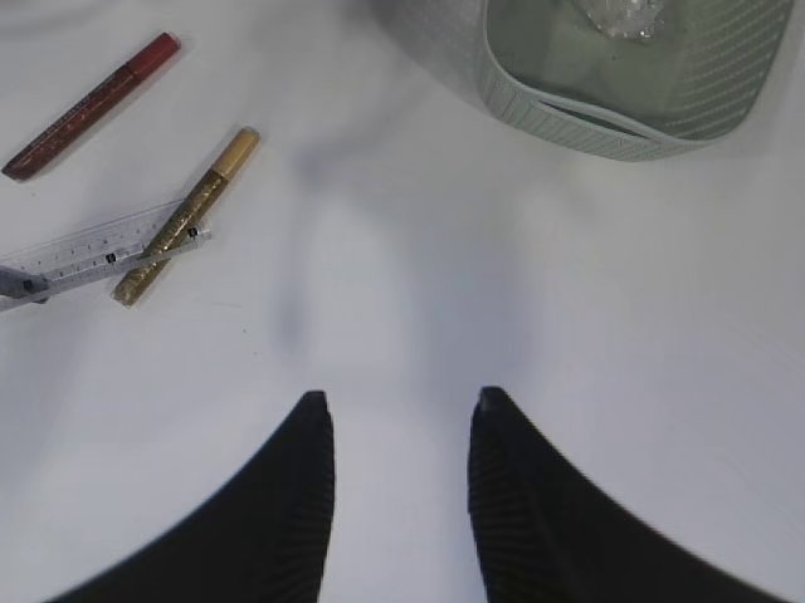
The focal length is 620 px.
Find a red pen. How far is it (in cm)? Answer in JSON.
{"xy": [92, 106], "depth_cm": 38.3}
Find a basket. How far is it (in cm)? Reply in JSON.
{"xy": [604, 113], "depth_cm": 30.6}
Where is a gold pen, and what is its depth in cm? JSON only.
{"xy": [186, 214], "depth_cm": 37.7}
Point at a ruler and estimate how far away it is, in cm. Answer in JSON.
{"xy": [94, 251], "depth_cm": 38.2}
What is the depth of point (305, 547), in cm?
8.9
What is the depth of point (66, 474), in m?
0.374
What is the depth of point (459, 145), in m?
0.399
